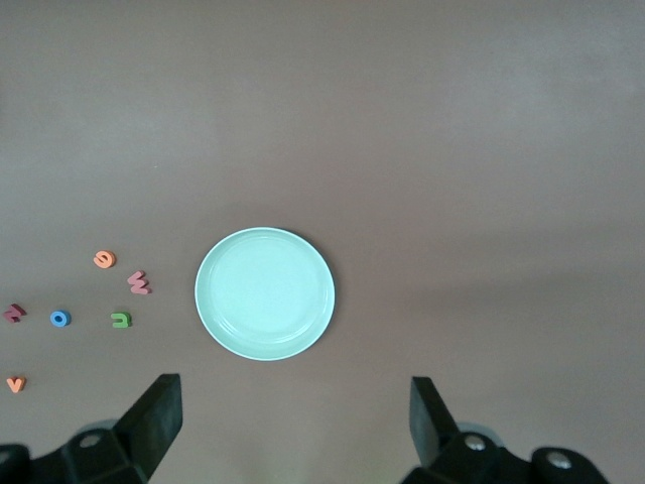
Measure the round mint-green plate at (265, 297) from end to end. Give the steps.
Real span ≈ 19.8 cm
Endpoints: (196, 293), (334, 293)
Apparent span = 334 - 196 = 138 px
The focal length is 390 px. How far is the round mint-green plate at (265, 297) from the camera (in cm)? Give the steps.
Distance = focal length * real span / apparent span = 390 * 19.8 / 138 = 56.0 cm
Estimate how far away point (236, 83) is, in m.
0.521
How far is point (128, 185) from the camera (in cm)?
55.1
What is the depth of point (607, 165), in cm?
53.2
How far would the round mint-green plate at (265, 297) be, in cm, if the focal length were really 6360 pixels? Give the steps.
Distance = focal length * real span / apparent span = 6360 * 19.8 / 138 = 912.5 cm
